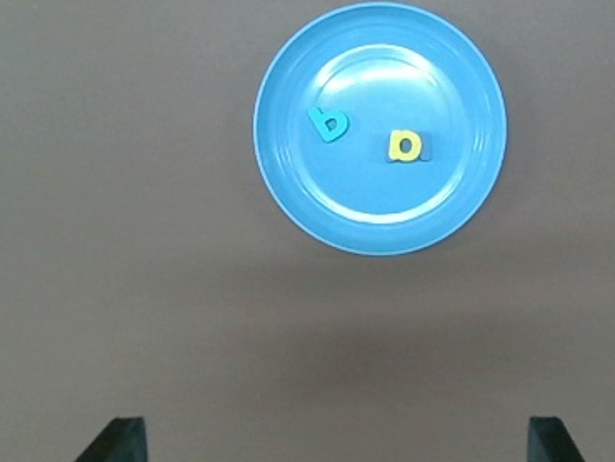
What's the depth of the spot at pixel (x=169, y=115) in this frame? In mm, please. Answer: Roughly 543 millimetres.
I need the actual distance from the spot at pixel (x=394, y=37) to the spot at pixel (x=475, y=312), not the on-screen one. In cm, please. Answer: Somewhere around 23.7 centimetres.
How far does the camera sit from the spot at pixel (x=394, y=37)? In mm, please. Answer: That's 500 millimetres.
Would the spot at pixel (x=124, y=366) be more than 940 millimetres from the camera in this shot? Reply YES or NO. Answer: NO
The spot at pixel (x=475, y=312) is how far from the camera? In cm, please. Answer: Maybe 53.7 centimetres.
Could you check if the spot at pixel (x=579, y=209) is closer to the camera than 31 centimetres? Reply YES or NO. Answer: NO
